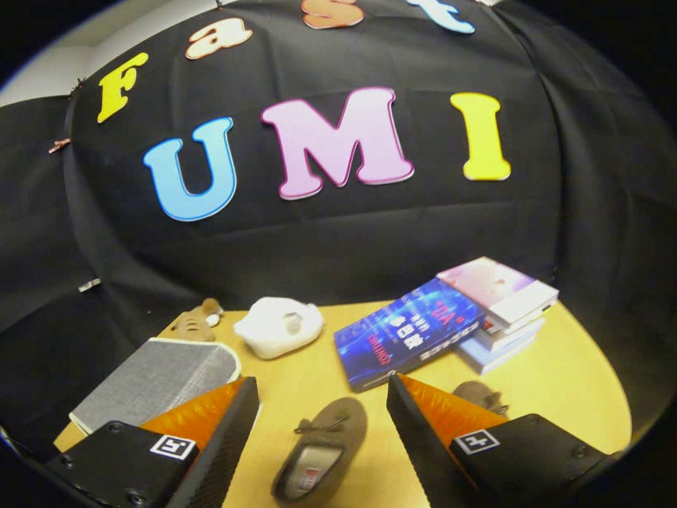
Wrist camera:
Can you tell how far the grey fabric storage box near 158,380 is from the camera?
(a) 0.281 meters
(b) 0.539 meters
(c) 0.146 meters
a

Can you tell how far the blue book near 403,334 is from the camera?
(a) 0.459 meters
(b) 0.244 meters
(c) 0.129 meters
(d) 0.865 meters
a

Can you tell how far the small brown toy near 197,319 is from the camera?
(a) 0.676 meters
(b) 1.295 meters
a

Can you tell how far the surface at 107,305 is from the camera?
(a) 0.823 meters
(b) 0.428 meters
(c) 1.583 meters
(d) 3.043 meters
a

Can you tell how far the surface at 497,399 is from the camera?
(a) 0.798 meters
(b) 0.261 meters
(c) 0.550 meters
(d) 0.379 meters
b

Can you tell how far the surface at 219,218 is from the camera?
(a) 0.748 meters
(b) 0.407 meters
a

